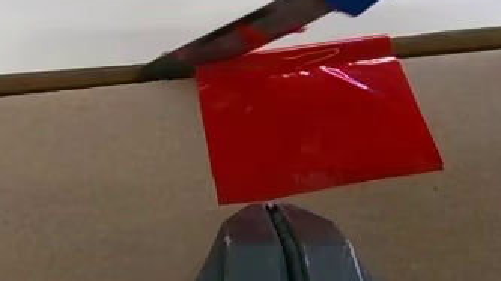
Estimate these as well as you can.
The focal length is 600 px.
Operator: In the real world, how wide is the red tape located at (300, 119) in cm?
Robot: approximately 4.5 centimeters
